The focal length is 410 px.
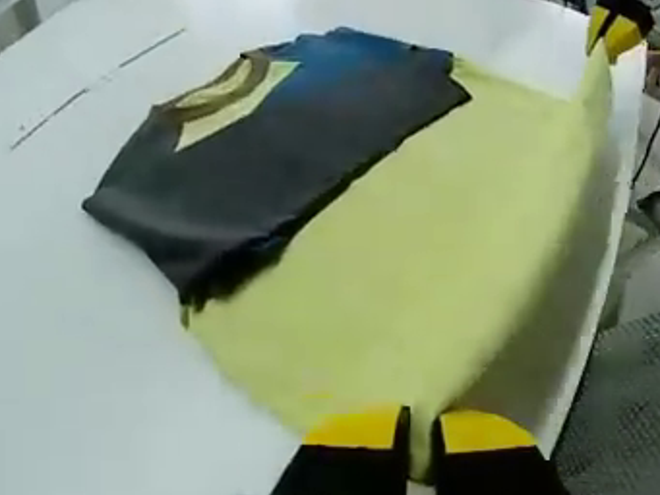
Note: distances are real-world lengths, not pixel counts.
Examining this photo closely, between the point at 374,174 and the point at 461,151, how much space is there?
73 mm

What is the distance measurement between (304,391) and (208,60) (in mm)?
386

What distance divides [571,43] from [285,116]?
1.315ft

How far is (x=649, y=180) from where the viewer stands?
748 millimetres

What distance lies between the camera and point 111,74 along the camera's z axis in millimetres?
440

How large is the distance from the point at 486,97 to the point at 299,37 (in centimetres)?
22.6

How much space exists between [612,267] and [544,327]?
0.076m

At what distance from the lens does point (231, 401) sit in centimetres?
20.3

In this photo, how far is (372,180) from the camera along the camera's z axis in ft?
0.932

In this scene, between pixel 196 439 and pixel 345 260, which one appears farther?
pixel 345 260

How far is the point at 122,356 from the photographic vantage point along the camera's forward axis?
222 mm

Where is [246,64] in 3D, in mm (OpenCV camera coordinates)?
(-94, -188, 394)

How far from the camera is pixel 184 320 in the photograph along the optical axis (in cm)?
23.1

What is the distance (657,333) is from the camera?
0.165 meters

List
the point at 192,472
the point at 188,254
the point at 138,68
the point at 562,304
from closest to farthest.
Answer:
the point at 192,472 → the point at 562,304 → the point at 188,254 → the point at 138,68

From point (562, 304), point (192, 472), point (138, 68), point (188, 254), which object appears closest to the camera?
point (192, 472)

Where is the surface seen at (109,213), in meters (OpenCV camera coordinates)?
(-0.174, -0.024, 0.285)

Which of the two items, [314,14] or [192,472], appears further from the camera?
[314,14]

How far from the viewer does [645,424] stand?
0.149m

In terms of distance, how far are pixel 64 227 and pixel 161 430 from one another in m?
0.196

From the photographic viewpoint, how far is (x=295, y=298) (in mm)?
231

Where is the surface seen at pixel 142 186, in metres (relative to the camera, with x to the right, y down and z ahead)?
(-0.149, -0.045, 0.294)

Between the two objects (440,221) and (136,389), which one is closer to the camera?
(136,389)
